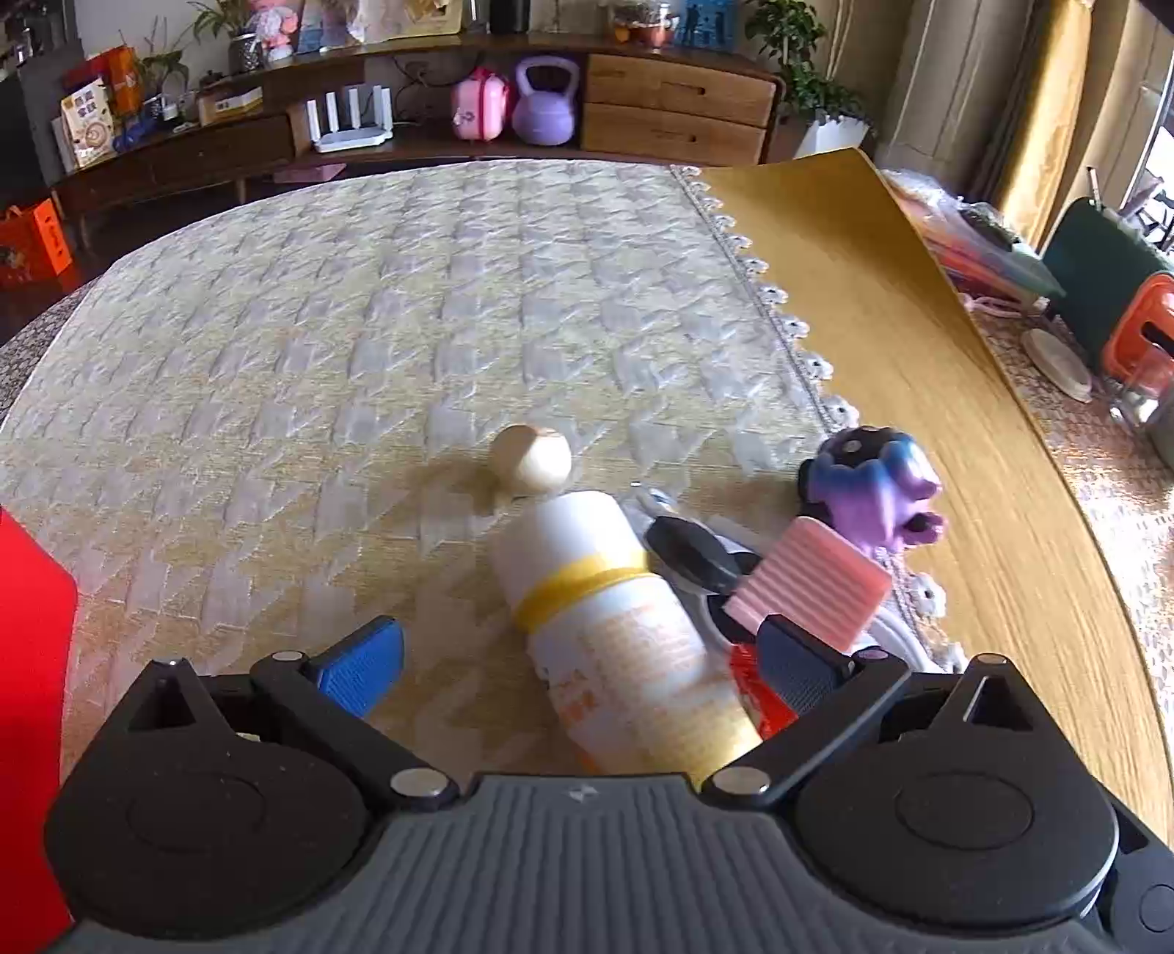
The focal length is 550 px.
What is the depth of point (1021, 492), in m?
0.238
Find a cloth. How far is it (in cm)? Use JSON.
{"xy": [331, 331], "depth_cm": 26.7}
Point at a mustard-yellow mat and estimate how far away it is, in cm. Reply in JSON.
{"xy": [918, 353], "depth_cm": 30.2}
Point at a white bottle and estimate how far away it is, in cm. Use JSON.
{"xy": [617, 617], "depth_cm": 13.7}
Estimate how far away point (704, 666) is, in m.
0.134
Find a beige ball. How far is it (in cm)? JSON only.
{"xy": [530, 459], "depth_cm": 19.2}
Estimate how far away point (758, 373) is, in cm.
26.9
